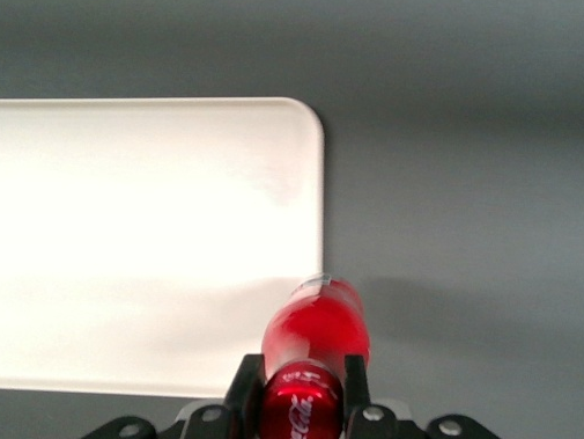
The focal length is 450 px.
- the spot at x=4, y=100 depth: 42.5 cm
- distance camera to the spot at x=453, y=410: 38.4 cm
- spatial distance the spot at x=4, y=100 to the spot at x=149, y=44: 14.5 cm
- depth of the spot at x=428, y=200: 37.9 cm
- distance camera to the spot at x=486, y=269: 37.5 cm
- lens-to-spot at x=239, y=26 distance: 39.5 cm
